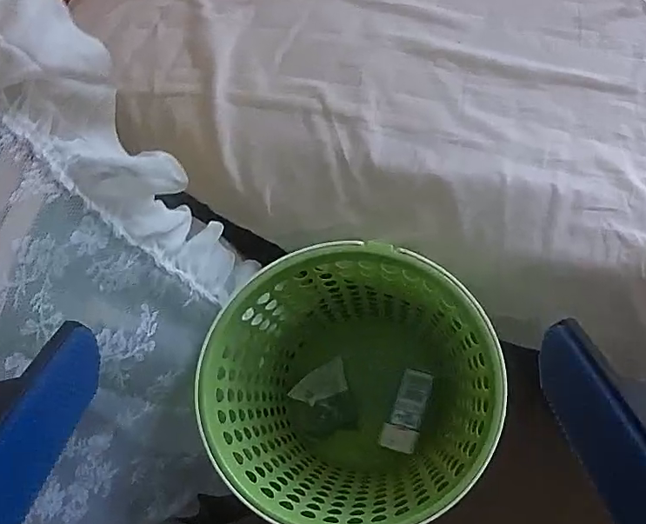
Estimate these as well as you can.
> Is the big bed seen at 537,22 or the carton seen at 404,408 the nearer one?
the big bed
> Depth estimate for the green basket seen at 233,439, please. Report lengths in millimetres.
roughly 485 mm
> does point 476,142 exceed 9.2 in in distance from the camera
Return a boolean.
true
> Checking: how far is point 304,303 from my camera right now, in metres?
roughly 0.584 m
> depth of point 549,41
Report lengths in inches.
roughly 21.0 in
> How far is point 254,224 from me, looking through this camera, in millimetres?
roughly 588 mm
